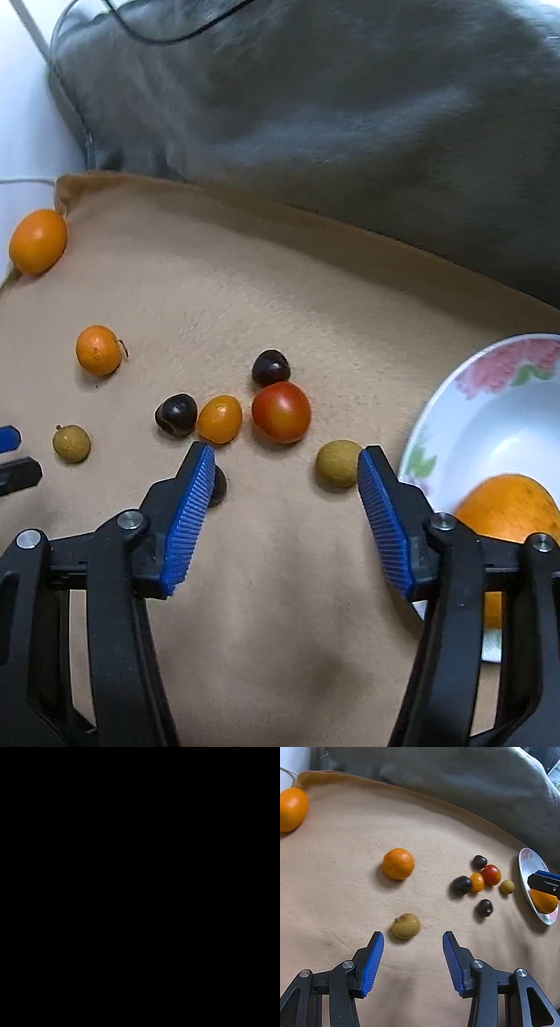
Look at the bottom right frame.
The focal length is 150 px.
1. What is the distance between the camera and the red tomato at (491, 874)? (Unit: mm) No need to be exact. Write numbers in words.
two hundred seven millimetres
2. Estimate the real-world distance between the mandarin at (398, 863) and the grey blanket at (467, 775). (Unit: mm) No need to be exact. Write numbers in words.
one hundred ninety-two millimetres
3. What's the actual width across the mandarin at (398, 863)? (Unit: mm) No need to be exact. Write numbers in words.
thirty-five millimetres
4. Is the brown longan at (405, 926) small enough across to fit a 50 millimetres opening?
yes
5. Need to know the nearer one: the small orange tomato at (477, 882) or the mandarin at (398, 863).
the mandarin
6. i need the depth for the tan cloth at (317, 892)
(Unit: mm) No need to be exact. Write numbers in words.
one hundred forty-six millimetres
